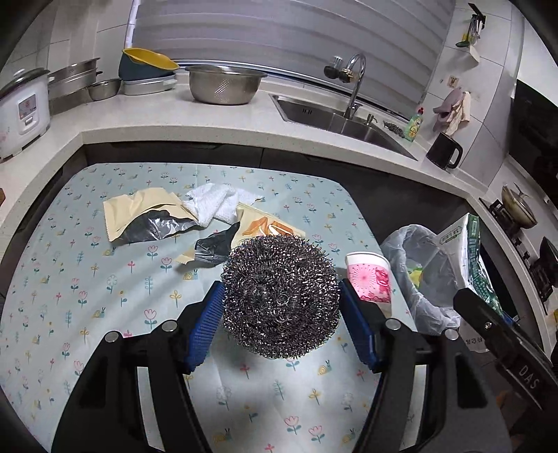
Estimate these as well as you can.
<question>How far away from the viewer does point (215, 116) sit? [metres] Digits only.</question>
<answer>0.480</answer>
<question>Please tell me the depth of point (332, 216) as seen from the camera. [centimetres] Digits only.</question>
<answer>39.9</answer>
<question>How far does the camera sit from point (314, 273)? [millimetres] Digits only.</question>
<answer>112</answer>
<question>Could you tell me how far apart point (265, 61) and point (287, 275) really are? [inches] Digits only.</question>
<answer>41.4</answer>
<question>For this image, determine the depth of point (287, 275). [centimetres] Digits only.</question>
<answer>10.9</answer>
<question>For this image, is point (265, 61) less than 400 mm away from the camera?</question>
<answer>no</answer>
